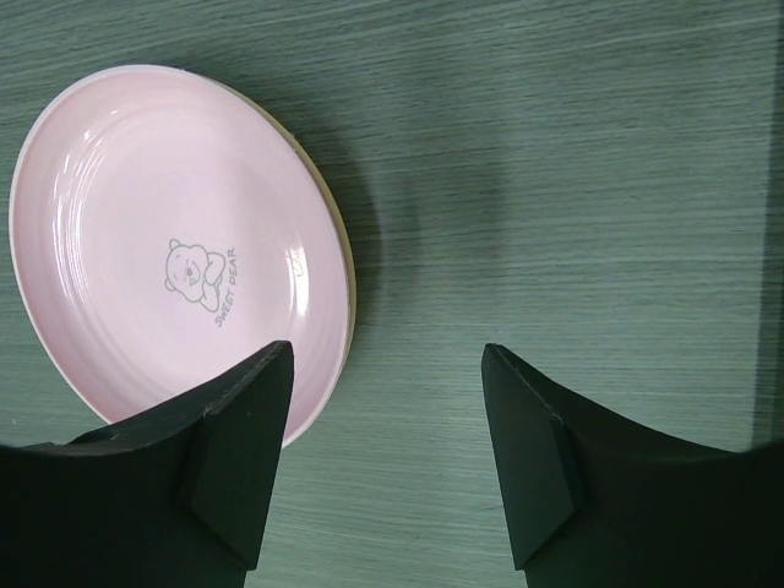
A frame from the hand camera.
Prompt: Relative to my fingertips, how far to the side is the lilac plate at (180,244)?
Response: That's 11.0 centimetres to the left.

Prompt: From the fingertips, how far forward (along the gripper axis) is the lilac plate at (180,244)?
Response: Looks like 9.8 centimetres.

